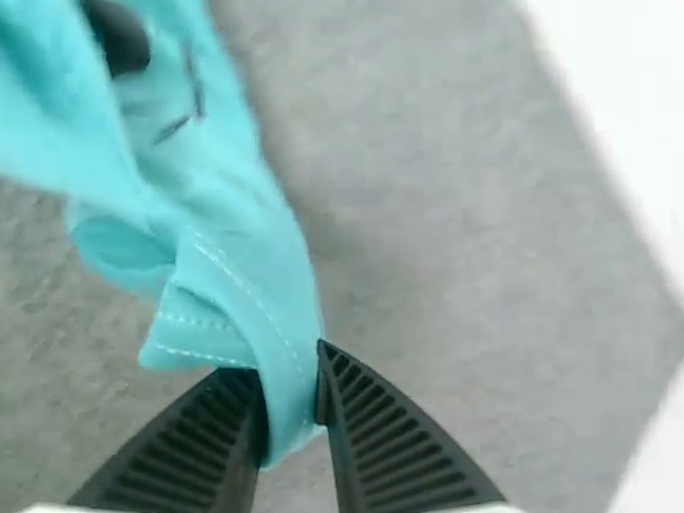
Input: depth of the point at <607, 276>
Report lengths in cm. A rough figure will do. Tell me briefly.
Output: From where the picture was taken, the point at <607, 276> is about 49 cm away.
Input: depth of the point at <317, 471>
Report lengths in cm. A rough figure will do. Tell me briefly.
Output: From where the picture was taken, the point at <317, 471> is about 35 cm away.
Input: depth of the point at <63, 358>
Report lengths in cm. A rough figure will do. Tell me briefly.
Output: From where the picture was taken, the point at <63, 358> is about 27 cm away.
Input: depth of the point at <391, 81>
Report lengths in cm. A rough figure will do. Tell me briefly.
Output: From where the picture was taken, the point at <391, 81> is about 36 cm away.
